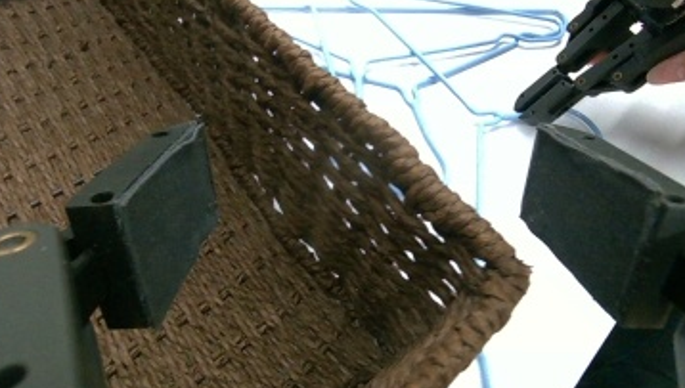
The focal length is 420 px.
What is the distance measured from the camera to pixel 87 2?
12.11 inches

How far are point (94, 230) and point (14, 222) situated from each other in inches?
7.50

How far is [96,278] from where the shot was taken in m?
0.072

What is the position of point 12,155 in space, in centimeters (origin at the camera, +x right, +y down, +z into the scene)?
(-18.4, -2.1, 23.2)

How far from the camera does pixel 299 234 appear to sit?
0.220m

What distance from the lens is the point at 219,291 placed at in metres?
0.208

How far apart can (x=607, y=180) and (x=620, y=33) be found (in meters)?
0.264

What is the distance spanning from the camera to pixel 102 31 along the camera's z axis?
0.965 ft

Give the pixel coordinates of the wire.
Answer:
(419, 50)

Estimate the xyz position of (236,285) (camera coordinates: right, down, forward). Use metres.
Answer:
(-0.053, 0.046, 0.211)

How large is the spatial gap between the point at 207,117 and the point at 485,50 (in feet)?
0.811

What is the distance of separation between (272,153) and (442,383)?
0.134 meters

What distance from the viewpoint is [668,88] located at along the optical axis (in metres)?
0.375

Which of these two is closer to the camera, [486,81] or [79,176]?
[79,176]

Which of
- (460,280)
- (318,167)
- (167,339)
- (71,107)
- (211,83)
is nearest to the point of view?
(460,280)

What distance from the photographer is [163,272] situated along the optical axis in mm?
82

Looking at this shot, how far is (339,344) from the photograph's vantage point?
20.2cm

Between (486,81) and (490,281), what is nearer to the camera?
(490,281)
